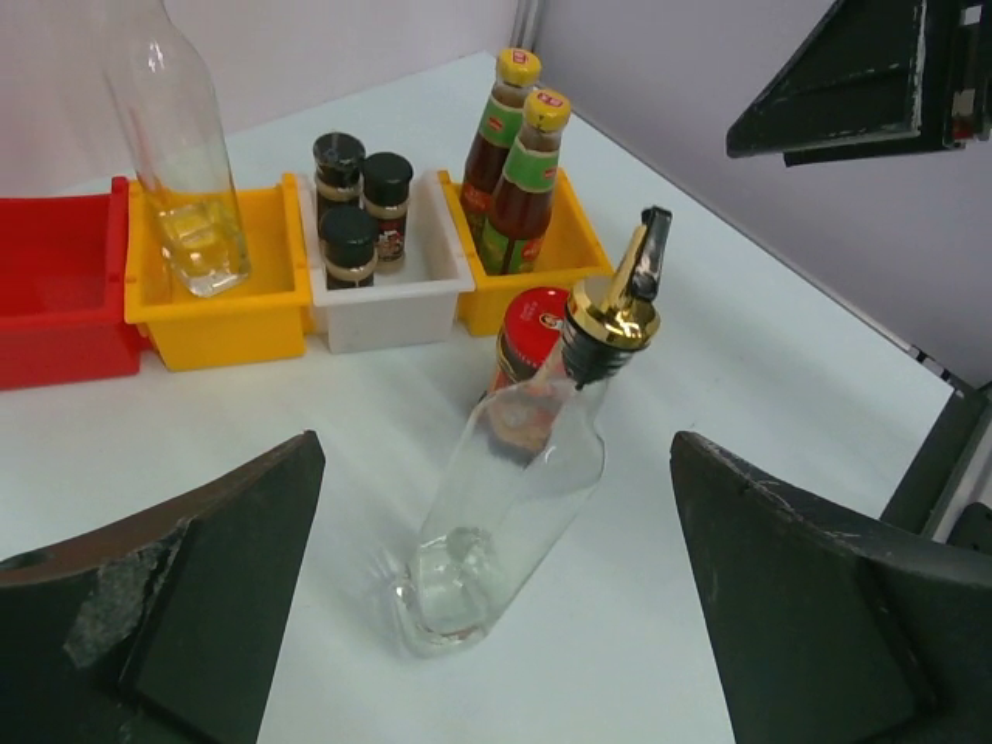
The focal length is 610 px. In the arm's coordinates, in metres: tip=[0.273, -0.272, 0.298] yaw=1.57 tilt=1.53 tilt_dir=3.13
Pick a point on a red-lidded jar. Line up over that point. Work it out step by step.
Red-lidded jar: pixel (535, 313)
Going straight down, the gripper lands at: (416, 679)
Error right in the image ≈ 0.051 m
Error up in the image ≈ 0.185 m
Image right, in the arm's axes = (cos(yaw), sin(yaw)) = (cos(1.57), sin(1.57)) = (0.001, 1.000)
Image up, in the arm's axes = (-sin(yaw), cos(yaw)) = (-1.000, 0.001)
Move = error right × image right + error up × image up = 0.051 × (0.001, 1.000) + 0.185 × (-1.000, 0.001) = (-0.185, 0.051) m
Goal = tip + move = (0.273, -0.272) + (-0.185, 0.051) = (0.088, -0.221) m
Distance to move = √((-0.185)² + 0.051²) = 0.192 m
Lined up before the move (within 0.02 m)? 0.192 ≥ 0.02, so no
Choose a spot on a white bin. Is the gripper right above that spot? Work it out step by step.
White bin: pixel (408, 309)
Going straight down, the gripper lands at: (416, 679)
Error right in the image ≈ -0.029 m
Error up in the image ≈ 0.251 m
Image right, in the arm's axes = (cos(yaw), sin(yaw)) = (cos(1.57), sin(1.57)) = (0.001, 1.000)
Image up, in the arm's axes = (-sin(yaw), cos(yaw)) = (-1.000, 0.001)
Move = error right × image right + error up × image up = -0.029 × (0.001, 1.000) + 0.251 × (-1.000, 0.001) = (-0.251, -0.029) m
Goal = tip + move = (0.273, -0.272) + (-0.251, -0.029) = (0.022, -0.301) m
Distance to move = √((-0.251)² + (-0.029)²) = 0.253 m
Lined up (within 0.02 m)? 0.253 ≥ 0.02, so no
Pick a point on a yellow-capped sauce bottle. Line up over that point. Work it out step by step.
Yellow-capped sauce bottle: pixel (518, 217)
Going straight down, the gripper lands at: (416, 679)
Error right in the image ≈ 0.048 m
Error up in the image ≈ 0.312 m
Image right, in the arm's axes = (cos(yaw), sin(yaw)) = (cos(1.57), sin(1.57)) = (0.001, 1.000)
Image up, in the arm's axes = (-sin(yaw), cos(yaw)) = (-1.000, 0.001)
Move = error right × image right + error up × image up = 0.048 × (0.001, 1.000) + 0.312 × (-1.000, 0.001) = (-0.312, 0.048) m
Goal = tip + move = (0.273, -0.272) + (-0.312, 0.048) = (-0.039, -0.224) m
Distance to move = √((-0.312)² + 0.048²) = 0.316 m
Lined up before the move (within 0.02 m)? 0.316 ≥ 0.02, so no
